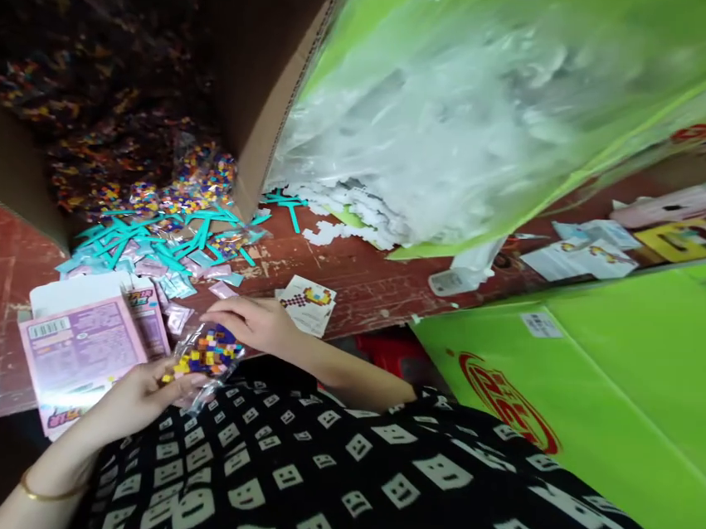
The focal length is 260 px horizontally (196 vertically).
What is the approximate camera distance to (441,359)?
0.788 m

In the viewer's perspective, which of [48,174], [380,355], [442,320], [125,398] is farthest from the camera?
[380,355]

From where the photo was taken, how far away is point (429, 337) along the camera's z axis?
79.0cm

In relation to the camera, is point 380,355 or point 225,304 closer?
point 225,304

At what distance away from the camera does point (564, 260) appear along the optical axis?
77.4 cm

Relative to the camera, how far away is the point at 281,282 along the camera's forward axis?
50.2 cm

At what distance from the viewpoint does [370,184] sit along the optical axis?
602 millimetres

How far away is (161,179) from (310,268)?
403 mm

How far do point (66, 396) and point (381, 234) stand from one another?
25.19 inches

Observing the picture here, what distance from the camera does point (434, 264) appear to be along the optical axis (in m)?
0.704

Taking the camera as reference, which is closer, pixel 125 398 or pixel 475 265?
pixel 125 398

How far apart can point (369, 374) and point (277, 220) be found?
41.0 centimetres

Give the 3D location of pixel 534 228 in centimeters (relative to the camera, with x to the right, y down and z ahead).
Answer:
(44.2, -13.7, 93.4)

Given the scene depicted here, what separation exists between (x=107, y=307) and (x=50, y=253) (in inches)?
8.41

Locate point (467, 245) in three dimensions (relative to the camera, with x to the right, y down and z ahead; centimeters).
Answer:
(17.2, -4.5, 54.2)

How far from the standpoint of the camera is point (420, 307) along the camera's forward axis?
2.069ft

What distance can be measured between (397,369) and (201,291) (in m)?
0.892

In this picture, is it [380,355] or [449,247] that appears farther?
[380,355]

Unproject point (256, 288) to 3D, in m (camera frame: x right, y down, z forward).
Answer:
(-0.175, 0.063, 0.470)

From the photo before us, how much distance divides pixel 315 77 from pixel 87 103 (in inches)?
16.10

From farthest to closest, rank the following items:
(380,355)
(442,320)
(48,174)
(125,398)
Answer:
(380,355), (442,320), (48,174), (125,398)

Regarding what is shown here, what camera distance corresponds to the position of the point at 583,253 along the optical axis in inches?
29.82

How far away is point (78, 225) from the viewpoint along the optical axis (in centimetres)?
32.8
